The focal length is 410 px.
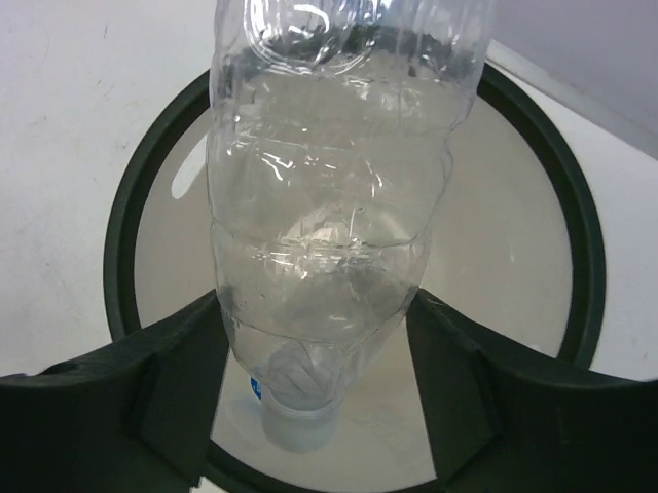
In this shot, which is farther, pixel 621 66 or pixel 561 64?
pixel 561 64

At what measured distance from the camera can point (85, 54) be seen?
439mm

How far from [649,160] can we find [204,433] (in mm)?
475

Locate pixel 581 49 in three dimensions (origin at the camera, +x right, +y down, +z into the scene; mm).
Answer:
(239, -184, 376)

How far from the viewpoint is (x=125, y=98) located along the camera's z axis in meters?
0.432

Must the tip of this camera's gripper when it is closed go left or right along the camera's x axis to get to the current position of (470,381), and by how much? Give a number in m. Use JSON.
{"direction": "right", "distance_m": 0.033}

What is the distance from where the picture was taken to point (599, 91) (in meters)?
0.402

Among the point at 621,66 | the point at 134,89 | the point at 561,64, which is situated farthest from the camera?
the point at 134,89

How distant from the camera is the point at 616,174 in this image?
0.398m

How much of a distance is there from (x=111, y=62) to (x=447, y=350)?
0.484 metres

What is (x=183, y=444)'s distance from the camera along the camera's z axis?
0.096 metres

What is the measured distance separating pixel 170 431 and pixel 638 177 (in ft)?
1.556

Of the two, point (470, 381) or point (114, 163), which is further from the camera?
point (114, 163)

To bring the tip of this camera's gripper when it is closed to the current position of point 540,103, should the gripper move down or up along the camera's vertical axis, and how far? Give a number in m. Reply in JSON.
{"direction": "up", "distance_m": 0.164}

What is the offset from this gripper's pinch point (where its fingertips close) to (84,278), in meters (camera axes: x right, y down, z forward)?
(-0.247, 0.016, 0.264)

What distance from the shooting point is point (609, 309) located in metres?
0.385

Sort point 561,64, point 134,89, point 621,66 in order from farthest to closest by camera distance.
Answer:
point 134,89 → point 561,64 → point 621,66

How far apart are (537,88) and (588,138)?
0.072 m

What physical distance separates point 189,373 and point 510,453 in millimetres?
73

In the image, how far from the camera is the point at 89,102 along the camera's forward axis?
433 mm

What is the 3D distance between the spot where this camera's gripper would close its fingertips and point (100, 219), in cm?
36.0

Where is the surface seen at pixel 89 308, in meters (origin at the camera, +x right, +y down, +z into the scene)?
(-0.242, 0.065, 0.410)

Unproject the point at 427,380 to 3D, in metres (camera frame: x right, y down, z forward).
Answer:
(0.030, 0.040, 0.120)

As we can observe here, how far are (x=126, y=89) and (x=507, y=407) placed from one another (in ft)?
1.578

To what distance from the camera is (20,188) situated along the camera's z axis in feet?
1.400

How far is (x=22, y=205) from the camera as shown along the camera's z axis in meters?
0.425

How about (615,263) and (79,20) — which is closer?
(615,263)
